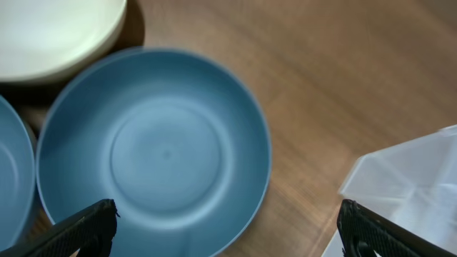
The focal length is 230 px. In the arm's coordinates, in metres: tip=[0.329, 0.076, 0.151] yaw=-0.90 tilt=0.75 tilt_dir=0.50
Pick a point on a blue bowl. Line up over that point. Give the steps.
Blue bowl: at (154, 141)
Spot straight below the gripper: (204, 200)
Error right in the picture ≈ -0.057 m
Error up in the picture ≈ 0.062 m
Picture right, in the arm's axes = (cos(yaw), sin(yaw)) = (cos(-0.90), sin(-0.90)) = (0.622, -0.783)
Picture up, in the arm's axes = (-sin(yaw), cos(yaw)) = (0.783, 0.622)
Move = error right · picture right + error up · picture up = -0.057 · (0.622, -0.783) + 0.062 · (0.783, 0.622) = (0.013, 0.083) m
Target = tip + move = (0.329, 0.076) + (0.013, 0.083) = (0.342, 0.159) m
Length of the move = √(0.013² + 0.083²) = 0.084 m
Lined up already (within 0.02 m)? 0.084 ≥ 0.02, so no
